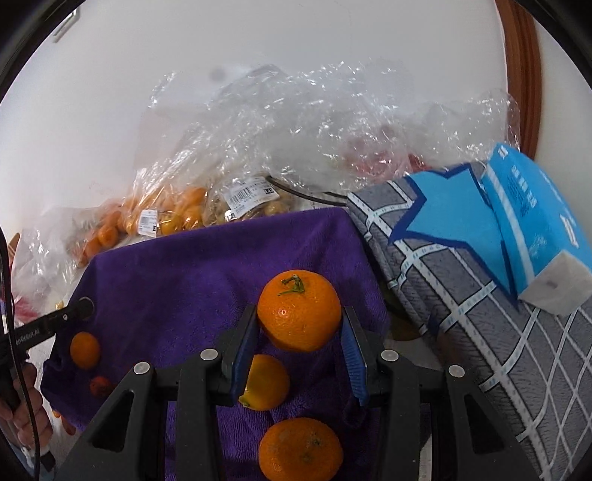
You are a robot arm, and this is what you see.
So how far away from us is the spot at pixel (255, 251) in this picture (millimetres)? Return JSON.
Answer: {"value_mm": 204}
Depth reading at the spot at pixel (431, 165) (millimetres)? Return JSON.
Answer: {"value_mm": 223}
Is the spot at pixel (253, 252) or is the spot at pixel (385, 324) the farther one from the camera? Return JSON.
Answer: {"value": "spot at pixel (253, 252)"}
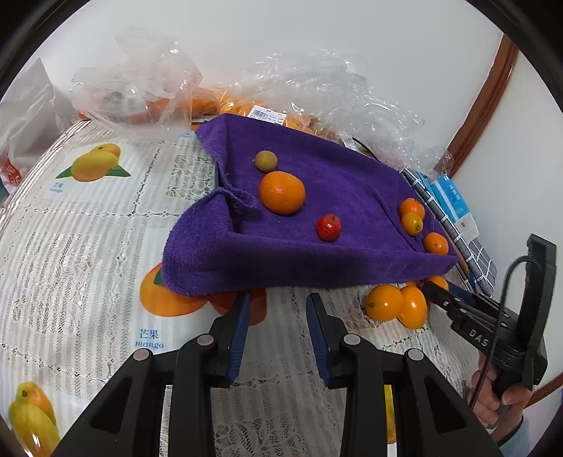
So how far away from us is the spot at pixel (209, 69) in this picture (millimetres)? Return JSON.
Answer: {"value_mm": 288}
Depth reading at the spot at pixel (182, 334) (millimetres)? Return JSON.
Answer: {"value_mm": 105}
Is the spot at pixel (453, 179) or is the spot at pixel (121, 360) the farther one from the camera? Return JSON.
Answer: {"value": "spot at pixel (453, 179)"}
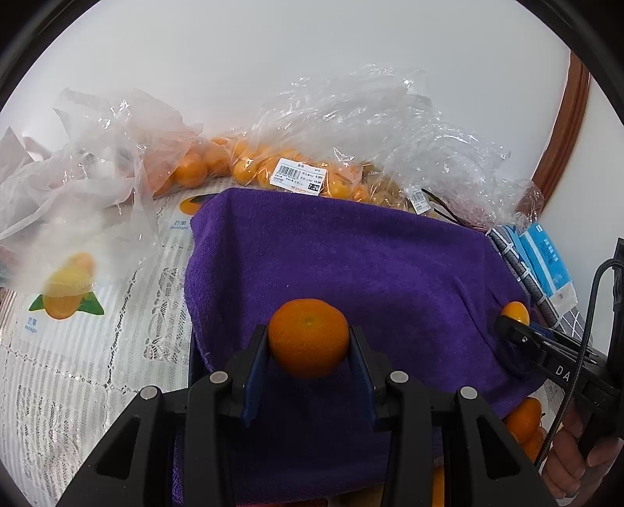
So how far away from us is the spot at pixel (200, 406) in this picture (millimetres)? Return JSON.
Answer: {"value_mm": 60}
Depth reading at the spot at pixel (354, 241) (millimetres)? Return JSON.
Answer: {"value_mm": 223}
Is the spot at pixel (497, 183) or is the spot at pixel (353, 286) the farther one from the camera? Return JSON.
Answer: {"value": "spot at pixel (497, 183)"}
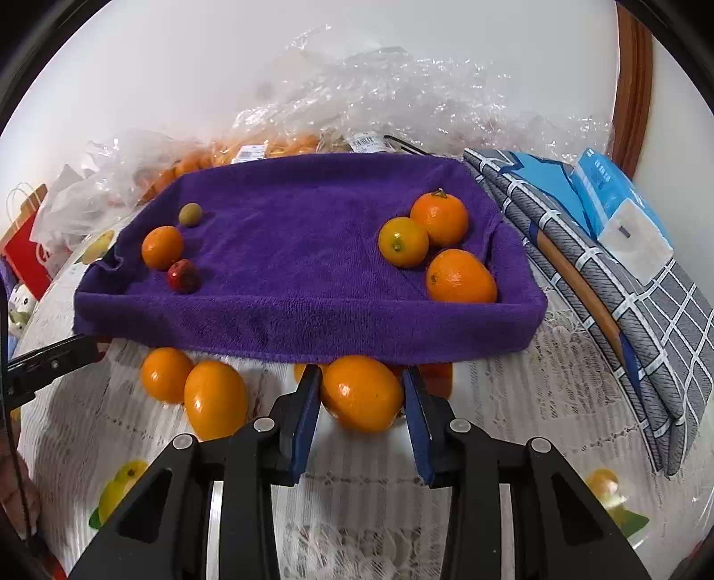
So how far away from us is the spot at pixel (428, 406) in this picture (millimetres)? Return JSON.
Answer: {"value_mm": 88}
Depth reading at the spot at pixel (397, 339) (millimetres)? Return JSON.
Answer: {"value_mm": 125}
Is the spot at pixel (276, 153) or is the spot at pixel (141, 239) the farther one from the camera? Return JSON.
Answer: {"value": "spot at pixel (276, 153)"}
